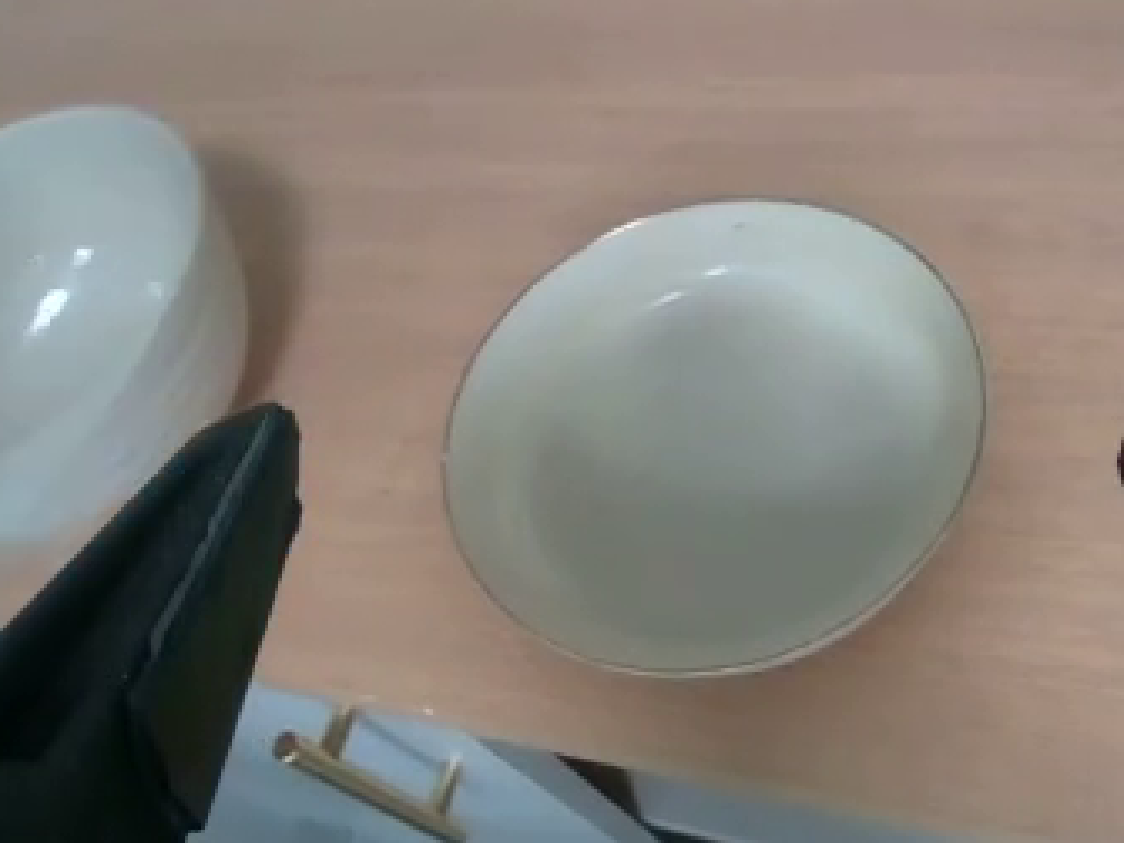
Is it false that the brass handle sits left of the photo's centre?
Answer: no
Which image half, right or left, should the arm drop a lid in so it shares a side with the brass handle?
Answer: left
